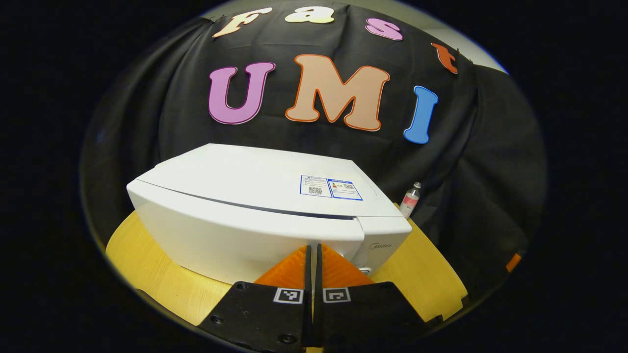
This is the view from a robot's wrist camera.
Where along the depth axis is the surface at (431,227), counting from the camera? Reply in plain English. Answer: The estimated depth of the surface at (431,227) from the camera is 74.5 cm.
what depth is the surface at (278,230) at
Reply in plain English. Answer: The surface at (278,230) lies at roughly 12.5 cm from the camera.
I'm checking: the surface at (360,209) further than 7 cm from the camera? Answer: yes
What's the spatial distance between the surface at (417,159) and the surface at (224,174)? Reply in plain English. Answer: The distance of the surface at (417,159) from the surface at (224,174) is about 69.2 cm.
